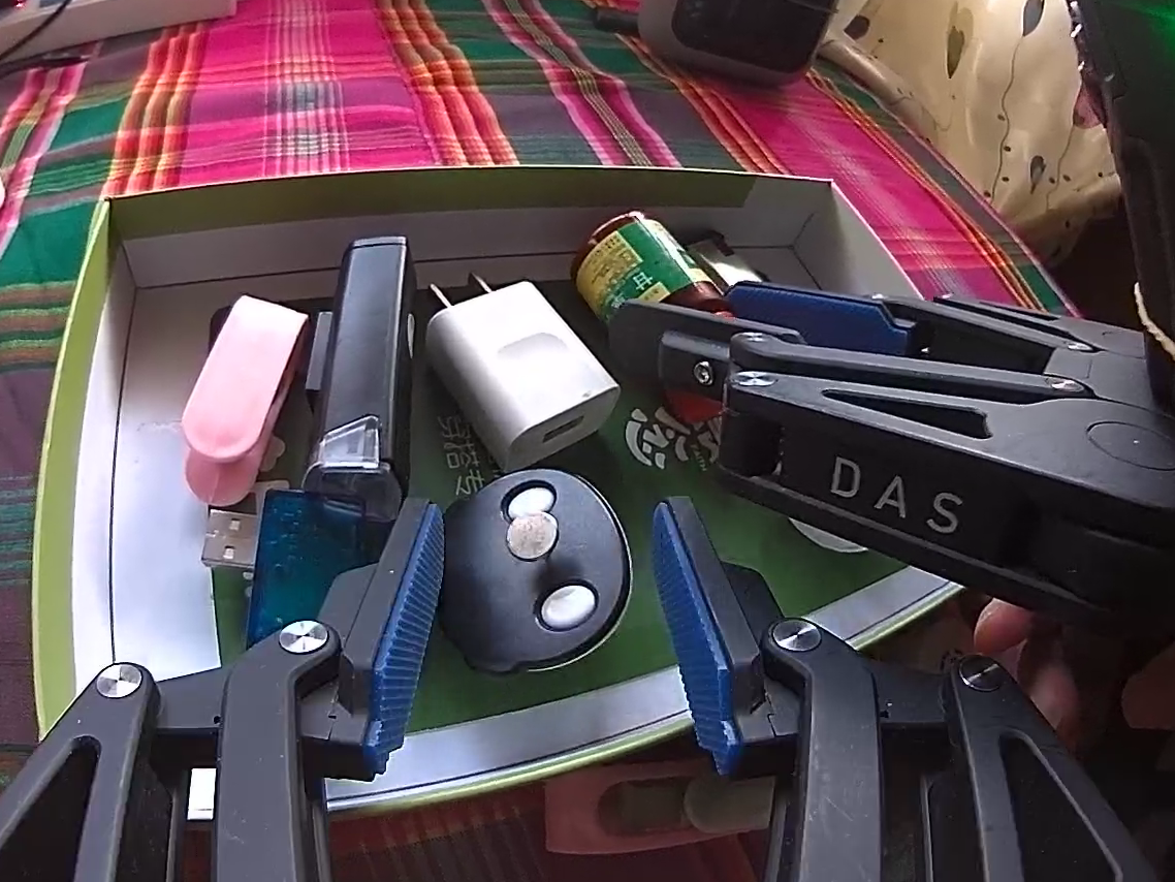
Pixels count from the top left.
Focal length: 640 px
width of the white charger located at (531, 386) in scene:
3.4 cm
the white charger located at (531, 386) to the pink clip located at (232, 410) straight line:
6.7 cm
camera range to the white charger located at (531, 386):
14.6 cm
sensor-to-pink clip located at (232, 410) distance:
12.2 cm
